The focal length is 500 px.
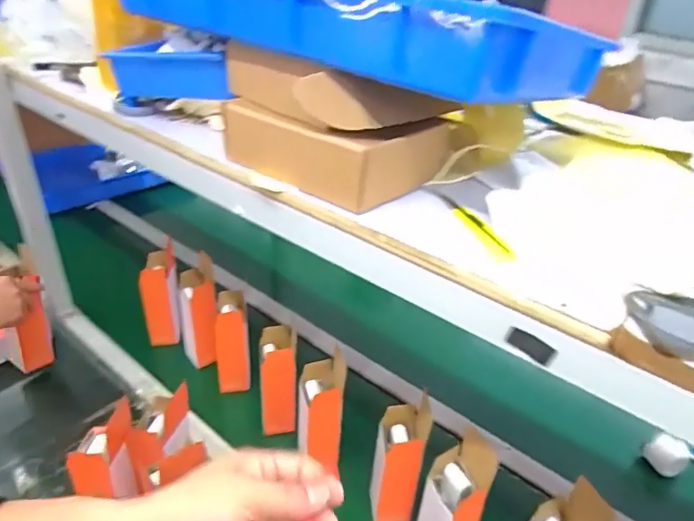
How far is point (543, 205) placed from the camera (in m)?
0.502

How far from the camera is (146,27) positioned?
704 mm

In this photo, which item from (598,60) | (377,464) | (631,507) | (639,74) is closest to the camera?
(598,60)

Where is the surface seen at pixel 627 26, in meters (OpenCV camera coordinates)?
(1.250, -1.043, 2.246)

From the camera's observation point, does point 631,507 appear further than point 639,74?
No

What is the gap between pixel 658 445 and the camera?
36.46 inches

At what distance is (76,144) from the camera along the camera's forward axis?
1.898 metres

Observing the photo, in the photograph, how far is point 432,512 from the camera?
0.684 m

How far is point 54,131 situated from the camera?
181.2cm

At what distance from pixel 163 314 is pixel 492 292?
0.869 meters

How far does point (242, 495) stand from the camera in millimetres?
320

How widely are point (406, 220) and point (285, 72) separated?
0.202 m

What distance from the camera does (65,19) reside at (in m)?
0.957

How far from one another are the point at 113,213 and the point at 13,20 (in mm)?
781

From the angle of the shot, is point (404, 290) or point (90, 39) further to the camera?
point (90, 39)

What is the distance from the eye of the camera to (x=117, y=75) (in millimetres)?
773

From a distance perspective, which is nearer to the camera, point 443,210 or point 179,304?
point 443,210

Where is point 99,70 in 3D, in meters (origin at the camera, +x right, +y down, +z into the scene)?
(-0.428, -0.328, 0.870)

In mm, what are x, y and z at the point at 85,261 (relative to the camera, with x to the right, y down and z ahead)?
(-879, 4, 1694)

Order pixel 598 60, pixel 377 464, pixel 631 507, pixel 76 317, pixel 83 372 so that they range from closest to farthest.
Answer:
pixel 598 60
pixel 377 464
pixel 631 507
pixel 83 372
pixel 76 317

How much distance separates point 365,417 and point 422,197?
0.590 m

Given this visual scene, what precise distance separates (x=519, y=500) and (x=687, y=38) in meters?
2.220

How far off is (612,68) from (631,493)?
1.809 metres
